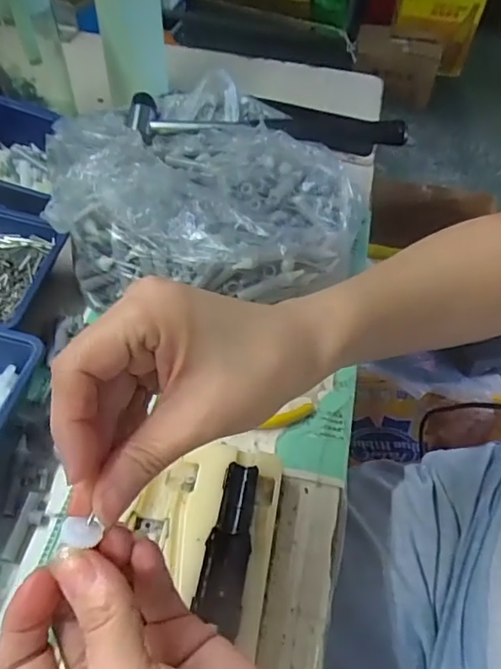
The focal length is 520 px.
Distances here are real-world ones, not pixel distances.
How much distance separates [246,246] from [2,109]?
11.77 inches

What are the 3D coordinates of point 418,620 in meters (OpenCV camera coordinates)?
(0.113, 0.191, 0.351)

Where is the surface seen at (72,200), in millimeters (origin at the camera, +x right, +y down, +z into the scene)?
(-119, -90, 353)

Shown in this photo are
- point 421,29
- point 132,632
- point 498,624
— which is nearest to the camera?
point 132,632

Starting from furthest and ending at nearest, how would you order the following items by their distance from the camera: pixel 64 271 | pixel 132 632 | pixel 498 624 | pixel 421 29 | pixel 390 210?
1. pixel 421 29
2. pixel 390 210
3. pixel 64 271
4. pixel 498 624
5. pixel 132 632

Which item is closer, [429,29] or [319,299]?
[319,299]

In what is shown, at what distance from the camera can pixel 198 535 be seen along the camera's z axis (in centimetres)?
28.7

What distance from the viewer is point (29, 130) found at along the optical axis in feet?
1.617

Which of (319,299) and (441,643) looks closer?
(319,299)

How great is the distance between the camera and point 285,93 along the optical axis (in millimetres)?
714

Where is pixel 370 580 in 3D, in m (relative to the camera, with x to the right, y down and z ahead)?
(0.082, 0.168, 0.362)

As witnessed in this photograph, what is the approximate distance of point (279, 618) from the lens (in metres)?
0.285

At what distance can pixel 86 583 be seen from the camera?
0.178 meters

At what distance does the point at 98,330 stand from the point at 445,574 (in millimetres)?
316

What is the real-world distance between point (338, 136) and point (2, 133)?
313 millimetres

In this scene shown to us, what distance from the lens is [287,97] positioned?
72.2cm

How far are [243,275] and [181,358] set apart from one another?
0.182 meters

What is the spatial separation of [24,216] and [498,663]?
43.0cm

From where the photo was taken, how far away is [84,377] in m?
0.175

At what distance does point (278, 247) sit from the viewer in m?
0.349

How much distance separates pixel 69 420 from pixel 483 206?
102.9 cm

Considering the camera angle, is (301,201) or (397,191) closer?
(301,201)

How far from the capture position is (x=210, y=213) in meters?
0.352
